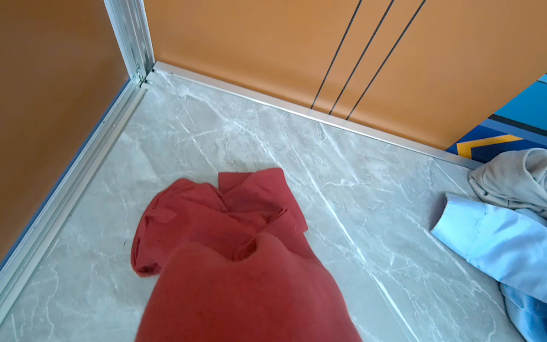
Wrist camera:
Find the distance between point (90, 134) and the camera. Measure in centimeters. 39.8 cm.
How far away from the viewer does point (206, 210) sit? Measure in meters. 0.317 m.
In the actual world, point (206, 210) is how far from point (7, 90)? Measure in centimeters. 25.0 cm.
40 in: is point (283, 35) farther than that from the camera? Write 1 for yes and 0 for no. 0
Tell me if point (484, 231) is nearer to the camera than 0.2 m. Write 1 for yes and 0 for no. 0
